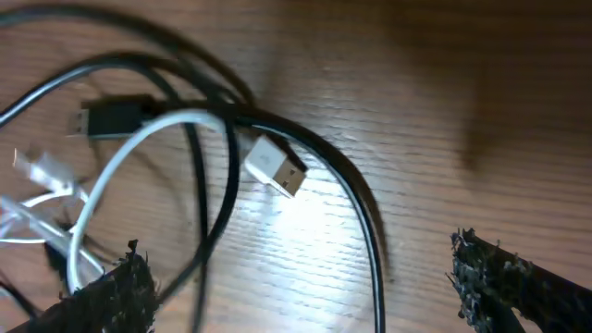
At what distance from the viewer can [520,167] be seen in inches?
4.36

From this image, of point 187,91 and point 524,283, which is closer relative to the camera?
point 524,283

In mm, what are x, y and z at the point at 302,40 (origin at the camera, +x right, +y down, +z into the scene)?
(4, -45, 109)

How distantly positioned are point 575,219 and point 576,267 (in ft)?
0.077

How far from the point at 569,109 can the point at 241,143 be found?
12.0 centimetres

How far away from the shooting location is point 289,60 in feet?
0.369

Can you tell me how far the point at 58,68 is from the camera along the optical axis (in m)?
0.134

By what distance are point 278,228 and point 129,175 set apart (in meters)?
0.080

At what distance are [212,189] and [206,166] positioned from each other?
0.038ft

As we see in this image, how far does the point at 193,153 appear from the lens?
0.449 ft

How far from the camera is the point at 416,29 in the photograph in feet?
0.329

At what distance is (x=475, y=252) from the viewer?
8.3 centimetres

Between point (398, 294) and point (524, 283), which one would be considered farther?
point (398, 294)

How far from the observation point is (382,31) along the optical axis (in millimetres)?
103

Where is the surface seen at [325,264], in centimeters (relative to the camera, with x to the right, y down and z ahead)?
(1.6, 4.8, 14.7)

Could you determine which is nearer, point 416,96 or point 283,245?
point 416,96

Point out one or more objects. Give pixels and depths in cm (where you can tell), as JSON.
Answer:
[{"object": "black plug", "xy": [115, 117], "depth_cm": 13.3}, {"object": "black cable", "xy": [371, 230]}, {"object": "white USB plug", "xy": [276, 166], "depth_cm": 12.9}]

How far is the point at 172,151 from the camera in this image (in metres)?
0.139
